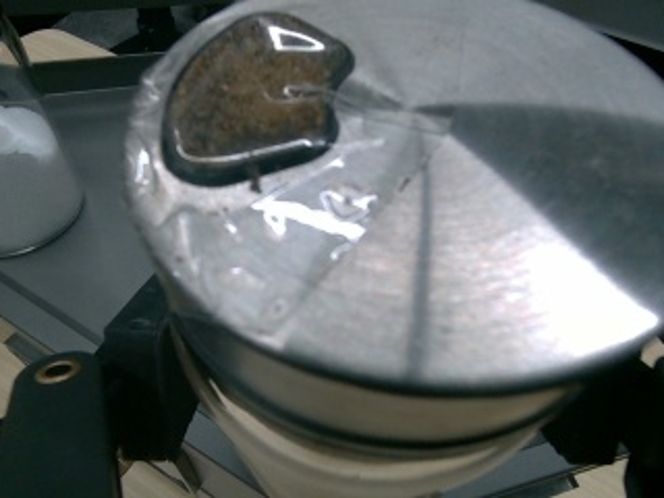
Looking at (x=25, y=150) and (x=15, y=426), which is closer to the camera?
(x=15, y=426)

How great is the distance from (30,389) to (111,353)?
13mm

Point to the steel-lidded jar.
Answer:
(422, 208)

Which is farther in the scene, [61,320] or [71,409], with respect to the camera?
[61,320]

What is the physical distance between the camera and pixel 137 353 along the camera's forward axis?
7.0cm

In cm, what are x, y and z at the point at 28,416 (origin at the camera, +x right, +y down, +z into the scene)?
(-3.9, 2.1, 5.5)

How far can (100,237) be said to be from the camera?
214 millimetres

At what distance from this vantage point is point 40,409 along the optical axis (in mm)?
56

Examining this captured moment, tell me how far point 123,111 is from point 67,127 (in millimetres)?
34

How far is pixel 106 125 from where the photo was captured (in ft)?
0.872

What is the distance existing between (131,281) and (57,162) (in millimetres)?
64

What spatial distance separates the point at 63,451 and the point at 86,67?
0.923 ft

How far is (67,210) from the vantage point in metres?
0.210

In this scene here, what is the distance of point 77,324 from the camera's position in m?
0.182

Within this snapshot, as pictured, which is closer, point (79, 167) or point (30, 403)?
point (30, 403)

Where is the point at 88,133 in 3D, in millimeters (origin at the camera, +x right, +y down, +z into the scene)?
(-145, -68, 259)

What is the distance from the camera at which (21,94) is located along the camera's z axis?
0.582 feet

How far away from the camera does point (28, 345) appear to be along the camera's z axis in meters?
0.176
